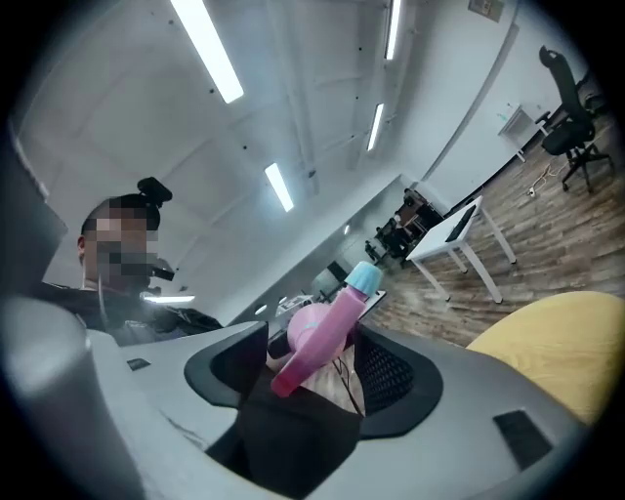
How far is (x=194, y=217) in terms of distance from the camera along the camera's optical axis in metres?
2.78

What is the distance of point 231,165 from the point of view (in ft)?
8.35

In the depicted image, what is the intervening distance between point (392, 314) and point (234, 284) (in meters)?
4.70

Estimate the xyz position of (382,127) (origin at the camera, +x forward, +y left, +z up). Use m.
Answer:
(3.606, -2.264, 3.910)

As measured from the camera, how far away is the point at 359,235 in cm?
583.2

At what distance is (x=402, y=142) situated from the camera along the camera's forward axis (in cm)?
392.7

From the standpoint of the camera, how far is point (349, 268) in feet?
18.88

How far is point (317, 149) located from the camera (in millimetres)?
3394

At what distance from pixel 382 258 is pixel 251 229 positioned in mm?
4973

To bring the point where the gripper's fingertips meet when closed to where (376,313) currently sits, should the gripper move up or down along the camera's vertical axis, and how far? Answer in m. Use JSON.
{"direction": "down", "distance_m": 1.533}

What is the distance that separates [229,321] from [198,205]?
12.487 ft

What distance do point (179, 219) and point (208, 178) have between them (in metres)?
1.12

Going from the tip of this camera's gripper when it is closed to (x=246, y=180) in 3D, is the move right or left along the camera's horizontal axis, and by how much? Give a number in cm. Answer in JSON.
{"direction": "left", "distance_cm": 145.9}

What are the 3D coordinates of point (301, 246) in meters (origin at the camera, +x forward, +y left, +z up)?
(4.689, 0.312, 0.122)

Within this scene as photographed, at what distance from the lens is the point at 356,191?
16.133ft

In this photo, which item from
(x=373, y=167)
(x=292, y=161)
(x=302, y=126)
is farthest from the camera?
(x=373, y=167)

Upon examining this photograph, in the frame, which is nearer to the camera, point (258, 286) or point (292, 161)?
point (292, 161)

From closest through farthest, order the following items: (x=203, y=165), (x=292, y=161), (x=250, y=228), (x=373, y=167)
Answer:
1. (x=203, y=165)
2. (x=292, y=161)
3. (x=250, y=228)
4. (x=373, y=167)

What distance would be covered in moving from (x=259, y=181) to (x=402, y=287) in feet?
14.40

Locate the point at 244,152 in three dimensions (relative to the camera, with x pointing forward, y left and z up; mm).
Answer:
(2505, 1336, 1967)

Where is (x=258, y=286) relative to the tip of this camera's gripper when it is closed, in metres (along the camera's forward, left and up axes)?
(4.430, 1.694, -1.118)

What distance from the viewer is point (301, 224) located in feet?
15.90

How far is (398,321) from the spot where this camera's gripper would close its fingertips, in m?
2.89

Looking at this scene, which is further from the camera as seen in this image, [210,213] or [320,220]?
[320,220]

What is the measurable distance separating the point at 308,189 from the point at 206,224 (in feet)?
10.20

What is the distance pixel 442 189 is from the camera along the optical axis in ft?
12.93

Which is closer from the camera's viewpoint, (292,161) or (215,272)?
(292,161)
